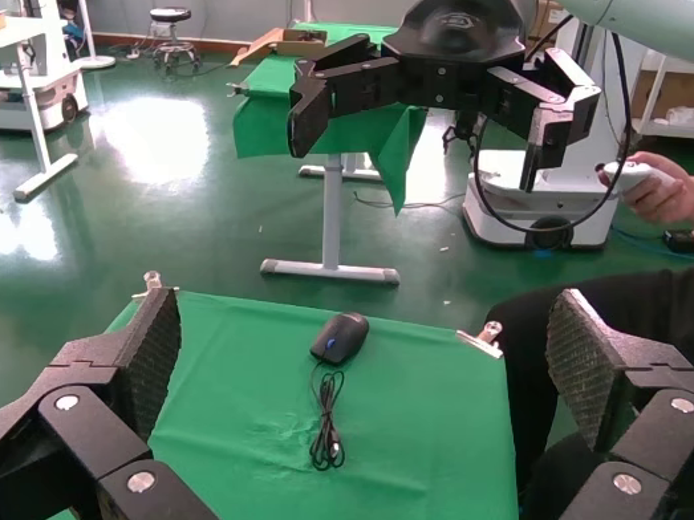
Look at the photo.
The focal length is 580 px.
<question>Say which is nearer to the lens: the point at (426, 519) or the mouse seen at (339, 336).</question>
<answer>The point at (426, 519)</answer>
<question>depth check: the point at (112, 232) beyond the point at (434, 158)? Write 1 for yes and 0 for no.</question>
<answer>0</answer>
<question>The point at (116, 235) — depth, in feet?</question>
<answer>7.8 feet</answer>
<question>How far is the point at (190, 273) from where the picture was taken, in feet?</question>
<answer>7.1 feet</answer>
